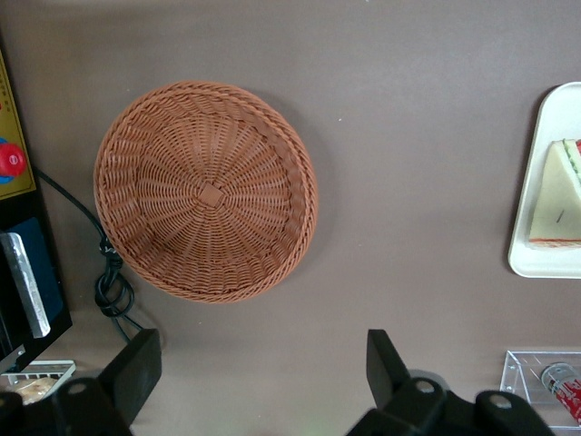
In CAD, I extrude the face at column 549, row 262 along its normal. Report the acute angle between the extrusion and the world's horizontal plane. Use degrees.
88
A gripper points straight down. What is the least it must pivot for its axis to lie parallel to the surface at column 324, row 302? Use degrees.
90
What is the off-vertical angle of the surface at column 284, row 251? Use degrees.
26
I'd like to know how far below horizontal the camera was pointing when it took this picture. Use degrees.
72
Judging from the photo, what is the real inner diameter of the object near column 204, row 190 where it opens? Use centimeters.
27
